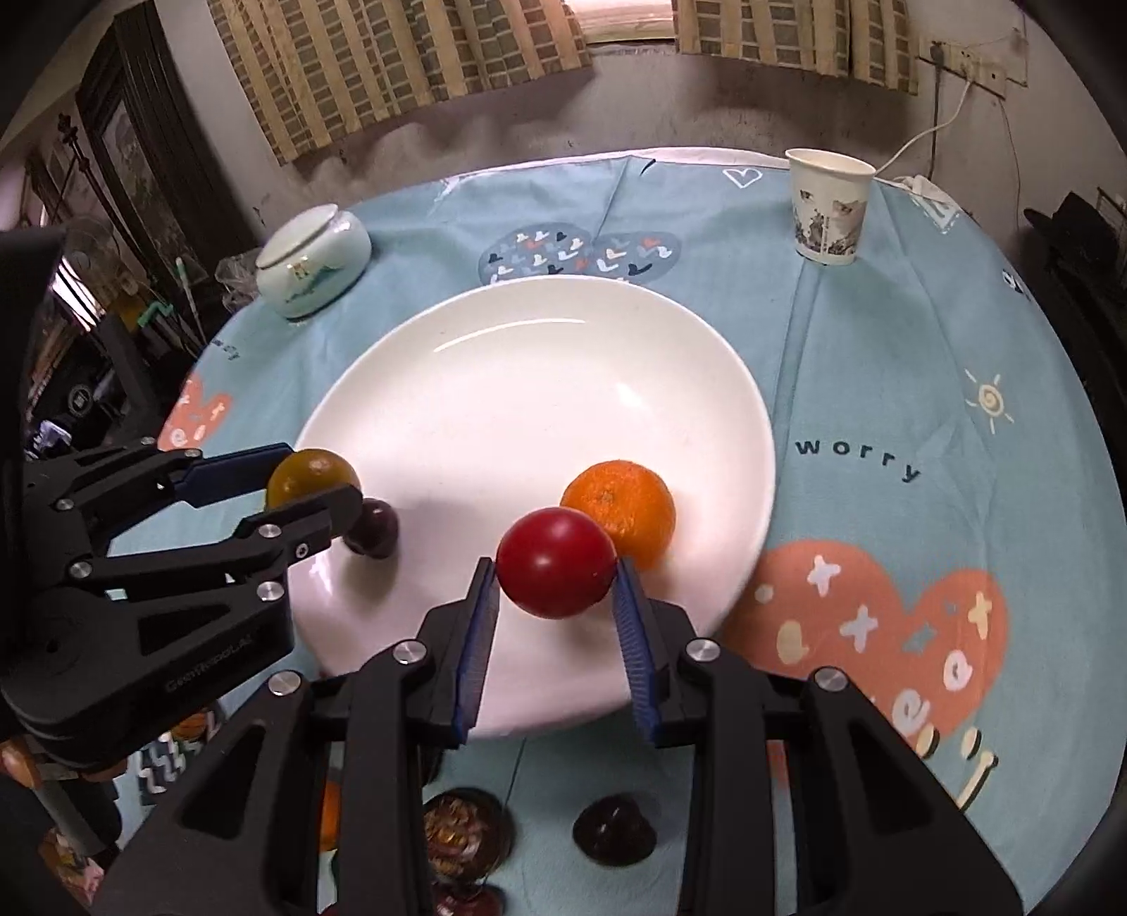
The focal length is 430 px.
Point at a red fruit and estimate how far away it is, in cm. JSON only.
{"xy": [553, 558], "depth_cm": 10.7}
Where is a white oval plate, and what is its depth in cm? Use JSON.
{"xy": [475, 411], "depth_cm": 24.6}
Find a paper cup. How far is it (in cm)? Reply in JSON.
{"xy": [831, 186], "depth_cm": 20.9}
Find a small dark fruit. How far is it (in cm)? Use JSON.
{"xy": [373, 535], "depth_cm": 19.0}
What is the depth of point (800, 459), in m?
0.191
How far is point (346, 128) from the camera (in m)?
0.740
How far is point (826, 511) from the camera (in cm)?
17.3
